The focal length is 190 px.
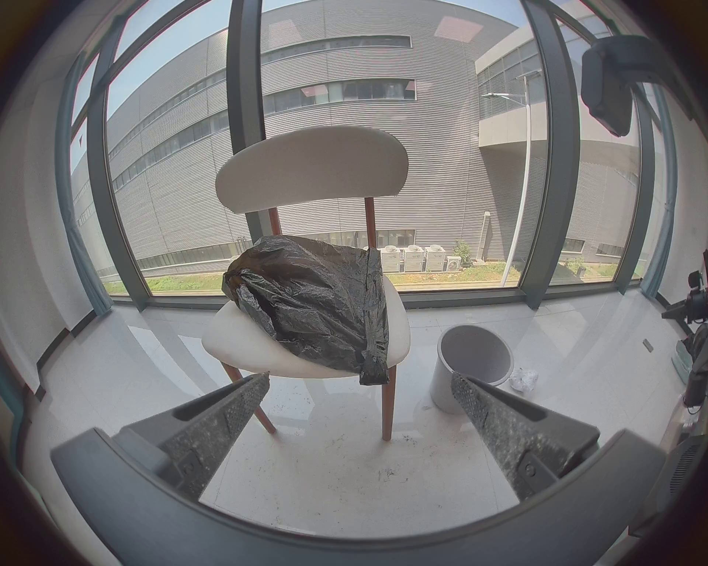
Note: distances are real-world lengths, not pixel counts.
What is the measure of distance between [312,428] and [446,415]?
0.442 m

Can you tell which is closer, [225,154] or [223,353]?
[223,353]

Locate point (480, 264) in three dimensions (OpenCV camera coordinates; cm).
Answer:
(69.9, -10.3, 94.5)

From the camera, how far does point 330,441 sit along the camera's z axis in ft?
1.579

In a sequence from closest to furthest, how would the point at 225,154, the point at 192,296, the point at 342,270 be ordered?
the point at 342,270 < the point at 225,154 < the point at 192,296

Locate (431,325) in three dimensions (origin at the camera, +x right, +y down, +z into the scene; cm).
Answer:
(37.8, 20.6, 88.8)

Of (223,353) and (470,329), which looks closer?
(223,353)

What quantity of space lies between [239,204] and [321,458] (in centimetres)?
74.5

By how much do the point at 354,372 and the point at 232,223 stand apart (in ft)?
3.201

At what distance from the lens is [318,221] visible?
2.888 feet

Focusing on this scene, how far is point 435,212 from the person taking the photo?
0.833 m

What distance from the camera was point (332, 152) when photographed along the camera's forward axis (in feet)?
1.175

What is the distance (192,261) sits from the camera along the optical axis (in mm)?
976

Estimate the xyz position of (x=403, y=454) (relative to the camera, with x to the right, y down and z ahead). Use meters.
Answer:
(0.144, 0.502, 0.433)

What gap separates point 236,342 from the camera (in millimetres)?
282

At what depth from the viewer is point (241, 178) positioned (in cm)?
37.7

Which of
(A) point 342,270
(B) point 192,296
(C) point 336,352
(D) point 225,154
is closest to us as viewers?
(C) point 336,352

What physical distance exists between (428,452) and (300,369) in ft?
1.672

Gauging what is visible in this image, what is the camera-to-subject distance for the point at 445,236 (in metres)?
0.885

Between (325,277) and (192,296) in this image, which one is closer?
(325,277)

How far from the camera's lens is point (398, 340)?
0.289m

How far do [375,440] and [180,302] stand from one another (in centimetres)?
149.4

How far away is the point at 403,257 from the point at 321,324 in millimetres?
782
